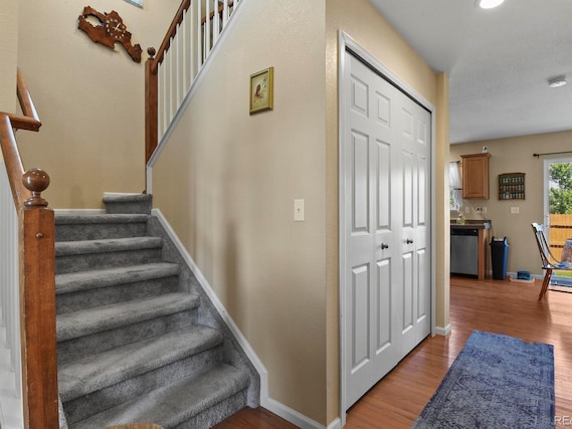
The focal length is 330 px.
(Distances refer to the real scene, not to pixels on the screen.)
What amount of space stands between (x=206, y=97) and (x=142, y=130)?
5.33 feet

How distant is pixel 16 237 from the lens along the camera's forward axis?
3.89 ft

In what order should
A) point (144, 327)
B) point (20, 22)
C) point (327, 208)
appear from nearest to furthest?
1. point (327, 208)
2. point (144, 327)
3. point (20, 22)

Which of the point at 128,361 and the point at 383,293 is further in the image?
the point at 383,293

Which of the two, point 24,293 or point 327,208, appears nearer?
point 24,293

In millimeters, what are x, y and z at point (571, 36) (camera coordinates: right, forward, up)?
(2147, 2441, 1338)

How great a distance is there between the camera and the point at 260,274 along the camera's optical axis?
2002 millimetres

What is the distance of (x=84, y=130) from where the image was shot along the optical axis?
3253mm

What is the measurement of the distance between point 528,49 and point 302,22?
210 cm

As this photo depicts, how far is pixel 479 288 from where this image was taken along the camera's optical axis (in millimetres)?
4985

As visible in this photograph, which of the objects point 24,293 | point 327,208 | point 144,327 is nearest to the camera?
point 24,293

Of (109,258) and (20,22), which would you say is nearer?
(109,258)

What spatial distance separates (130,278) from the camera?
7.18ft

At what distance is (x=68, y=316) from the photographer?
188 cm

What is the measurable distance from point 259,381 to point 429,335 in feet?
6.12

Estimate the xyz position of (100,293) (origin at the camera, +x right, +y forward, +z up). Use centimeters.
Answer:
(-113, 209, -49)

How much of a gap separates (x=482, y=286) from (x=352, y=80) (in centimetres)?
457

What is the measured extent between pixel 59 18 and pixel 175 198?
6.71ft

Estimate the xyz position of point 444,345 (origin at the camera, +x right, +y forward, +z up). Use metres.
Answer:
(1.40, 2.89, -1.15)

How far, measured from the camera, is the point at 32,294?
1049mm

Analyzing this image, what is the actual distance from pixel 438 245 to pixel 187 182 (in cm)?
232

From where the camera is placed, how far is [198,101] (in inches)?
96.6

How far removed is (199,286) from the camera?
235 cm
